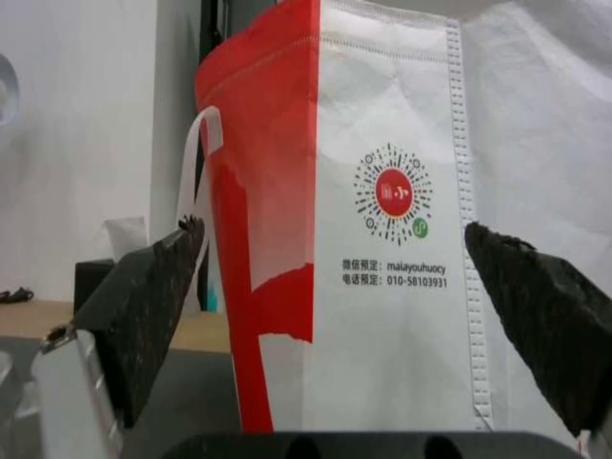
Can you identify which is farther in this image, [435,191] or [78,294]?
[78,294]

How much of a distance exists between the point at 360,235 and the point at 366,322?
1.44 inches

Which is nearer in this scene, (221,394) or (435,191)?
(435,191)

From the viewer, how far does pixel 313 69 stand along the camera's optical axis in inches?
7.59

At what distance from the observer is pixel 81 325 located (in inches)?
2.77

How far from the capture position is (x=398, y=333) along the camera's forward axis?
0.566 feet

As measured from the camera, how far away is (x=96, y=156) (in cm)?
85.4

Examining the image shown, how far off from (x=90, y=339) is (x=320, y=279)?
0.401 ft

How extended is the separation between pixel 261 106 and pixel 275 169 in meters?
0.037

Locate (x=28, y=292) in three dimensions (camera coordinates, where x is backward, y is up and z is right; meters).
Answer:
(-0.832, -0.133, -0.762)

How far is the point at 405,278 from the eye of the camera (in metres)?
0.176

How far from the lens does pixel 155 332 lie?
0.281 feet

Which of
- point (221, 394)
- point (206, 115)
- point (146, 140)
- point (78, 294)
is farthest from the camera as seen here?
point (146, 140)

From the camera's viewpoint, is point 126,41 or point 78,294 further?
point 126,41

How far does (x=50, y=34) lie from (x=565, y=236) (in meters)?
1.175

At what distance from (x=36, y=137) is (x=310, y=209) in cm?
104.0

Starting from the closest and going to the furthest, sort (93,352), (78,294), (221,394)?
(93,352), (221,394), (78,294)

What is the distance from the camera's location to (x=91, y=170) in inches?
33.60

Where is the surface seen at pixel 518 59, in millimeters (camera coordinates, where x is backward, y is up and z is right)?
(-191, 78, 129)

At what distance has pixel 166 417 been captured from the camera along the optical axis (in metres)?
0.374

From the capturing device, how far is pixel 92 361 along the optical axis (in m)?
0.066

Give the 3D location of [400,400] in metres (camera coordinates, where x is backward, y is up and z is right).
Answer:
(-0.170, -0.071, 0.050)
